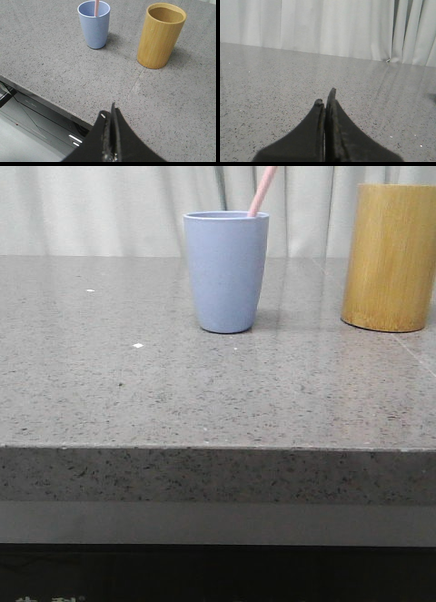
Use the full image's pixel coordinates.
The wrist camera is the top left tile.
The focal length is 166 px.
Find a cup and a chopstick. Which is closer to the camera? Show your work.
Cup: pixel (94, 24), depth ≈ 39.1 cm
Chopstick: pixel (96, 7), depth ≈ 35.5 cm
Compare the depths: 35.5 < 39.1
Answer: chopstick
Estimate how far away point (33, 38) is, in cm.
49.6
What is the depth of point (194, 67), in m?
0.425
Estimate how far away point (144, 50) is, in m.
0.393
